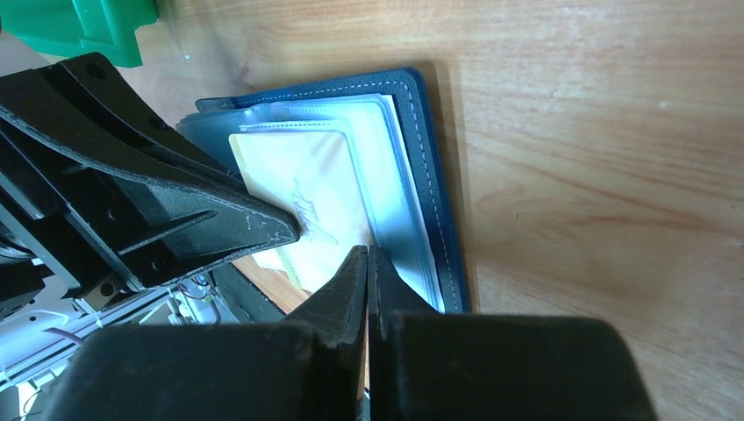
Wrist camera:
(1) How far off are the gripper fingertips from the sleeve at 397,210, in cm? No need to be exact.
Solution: 3 cm.
